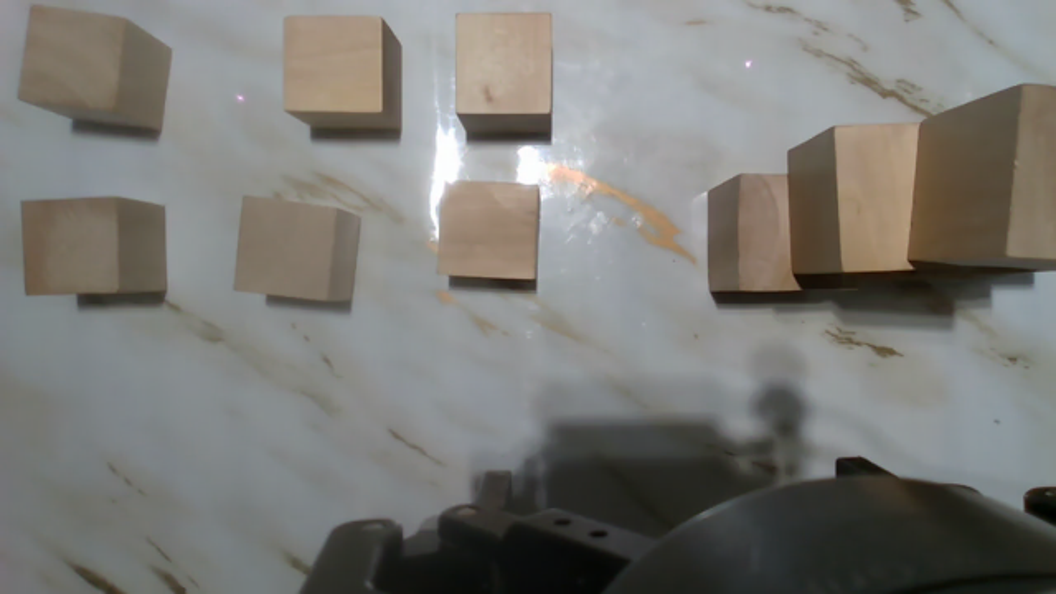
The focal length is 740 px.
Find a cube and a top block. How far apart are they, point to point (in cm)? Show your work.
Cube: pixel (96, 63), depth ≈ 37.5 cm
Top block: pixel (504, 43), depth ≈ 37.5 cm
Offset in the image plane ≈ 20.4 cm
Depth offset = 37.5 - 37.5 = 0.0 cm
Straight-line distance = sqrt(offset in the image plane^2 + depth offset^2) = sqrt(20.4^2 + 0.0^2) = 20.4 cm
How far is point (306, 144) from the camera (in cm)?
42.6
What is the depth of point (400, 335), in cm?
42.7
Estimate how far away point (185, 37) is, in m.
0.425
